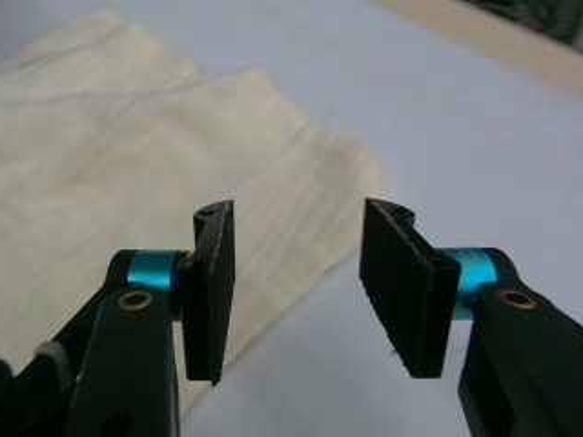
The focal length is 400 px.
Pixel [230, 175] lies at roughly 22 centimetres from the camera.
Pixel [285, 119] lies at roughly 24 centimetres from the camera.
Pixel [441, 203] lies at roughly 22 centimetres from the camera.
